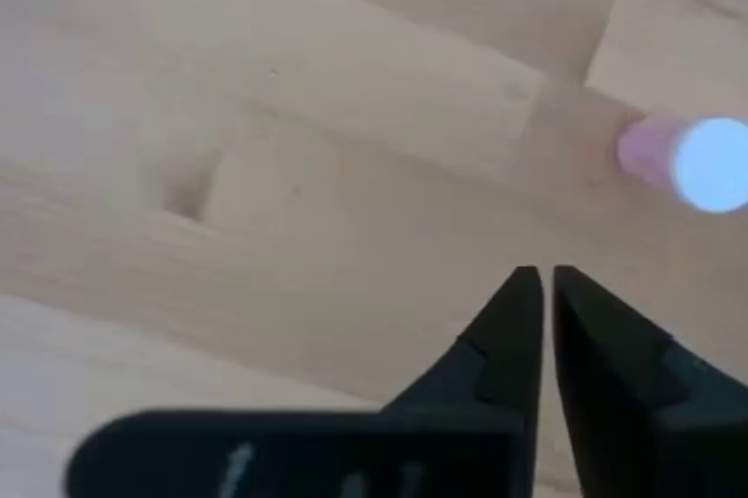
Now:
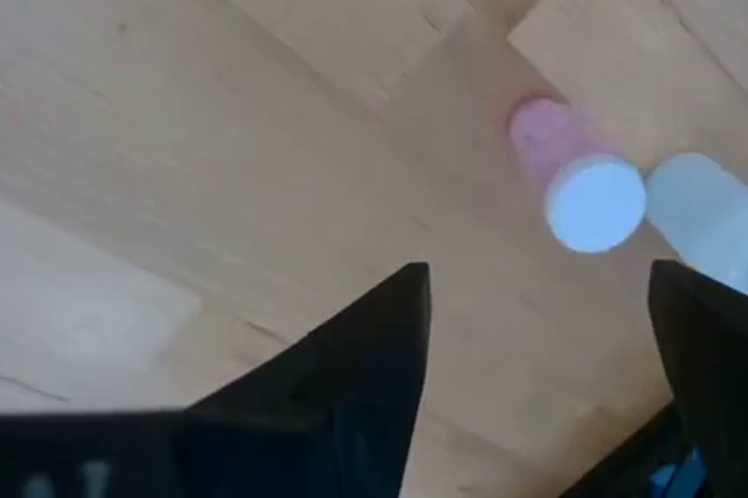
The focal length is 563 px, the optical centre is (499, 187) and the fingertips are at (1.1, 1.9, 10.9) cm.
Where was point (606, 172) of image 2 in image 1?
[716, 127]
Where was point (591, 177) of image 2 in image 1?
[703, 134]
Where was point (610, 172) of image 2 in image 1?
[720, 125]
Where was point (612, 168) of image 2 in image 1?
[720, 122]
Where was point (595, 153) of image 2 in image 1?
[698, 119]
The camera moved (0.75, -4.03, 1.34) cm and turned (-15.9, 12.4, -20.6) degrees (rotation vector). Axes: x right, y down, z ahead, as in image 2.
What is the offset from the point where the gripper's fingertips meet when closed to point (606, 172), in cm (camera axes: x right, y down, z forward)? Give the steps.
Match in image 1: (716, 127)
Lens distortion: small
With the camera's turn undone = (716, 127) rotated by (15.9, -12.4, 20.6) degrees = (629, 32)
Disparity in y = 32 - 172 = -140 px
Pixels from centre = 32 - 187 = -155 px
Depth = (focal length × move down - pixels from centre × move ahead) / disparity = (563 × (-4.03) - (-155) × 1.34) / (-140) = (-2268.89 - (-207.7)) / (-140) = -2061.19 / (-140) = 14.7 cm
Right of the camera = (x - centre x) × depth / focal length = (606 - 499) × 14.7 / 563 = 2.8 cm
Down from the camera = (y - centre y) × depth / focal length = (172 - 187) × 14.7 / 563 = -0.4 cm
Offset = (right, down, depth) - fingertips = (2.8, -0.4, 14.7) - (1.1, 1.9, 10.9) = (1.7, -2.3, 3.8) cm
Between the fingers? no
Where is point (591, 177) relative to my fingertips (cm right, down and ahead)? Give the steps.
Match in image 1: (703, 134)
Lens distortion: small
With the camera's turn undone = (703, 134) rotated by (15.9, -12.4, 20.6) degrees = (615, 34)
Disparity in y = 34 - 177 = -143 px
Pixels from centre = 34 - 187 = -153 px
Depth = (focal length × move down - pixels from centre × move ahead) / disparity = (563 × (-4.03) - (-153) × 1.34) / (-143) = (-2268.89 - (-205.02)) / (-143) = -2063.87 / (-143) = 14.4 cm
Right of the camera = (x - centre x) × depth / focal length = (591 - 499) × 14.4 / 563 = 2.4 cm
Down from the camera = (y - centre y) × depth / focal length = (177 - 187) × 14.4 / 563 = -0.3 cm
Offset = (right, down, depth) - fingertips = (2.4, -0.3, 14.4) - (1.1, 1.9, 10.9) = (1.3, -2.2, 3.5) cm
Between the fingers? no
